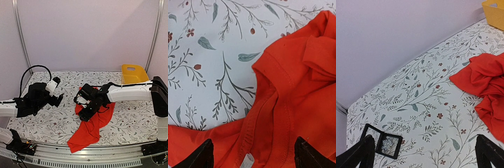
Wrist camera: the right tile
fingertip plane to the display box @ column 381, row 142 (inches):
5.5
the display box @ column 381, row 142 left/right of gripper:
left
